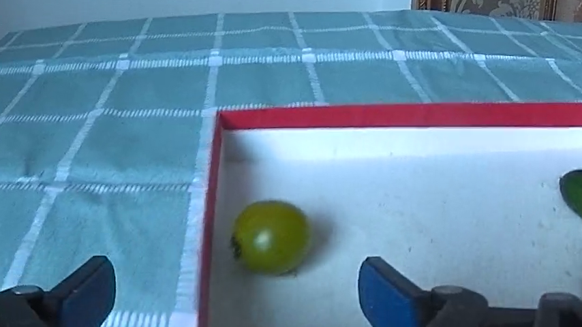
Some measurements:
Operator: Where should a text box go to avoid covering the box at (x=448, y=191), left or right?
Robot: Left.
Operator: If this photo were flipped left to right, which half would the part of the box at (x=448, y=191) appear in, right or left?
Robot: Left.
